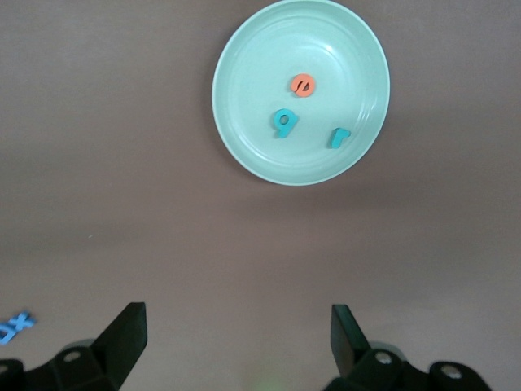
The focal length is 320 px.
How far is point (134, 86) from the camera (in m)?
0.35
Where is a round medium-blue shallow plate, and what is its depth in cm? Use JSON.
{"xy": [317, 38], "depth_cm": 34.2}
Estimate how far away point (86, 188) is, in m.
0.39
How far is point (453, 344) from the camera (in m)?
0.54
